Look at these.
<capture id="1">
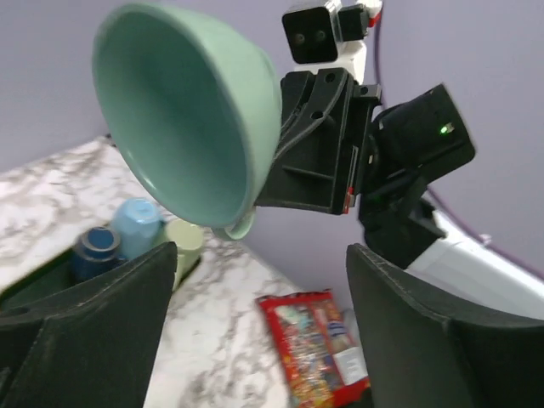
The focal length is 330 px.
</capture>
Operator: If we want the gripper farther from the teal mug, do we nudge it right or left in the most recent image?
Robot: right
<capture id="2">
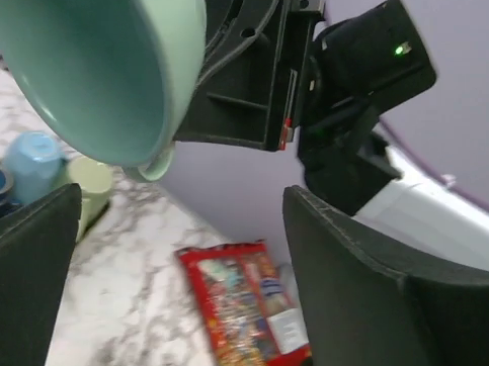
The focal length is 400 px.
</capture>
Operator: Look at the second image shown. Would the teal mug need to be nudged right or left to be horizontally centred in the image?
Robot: right
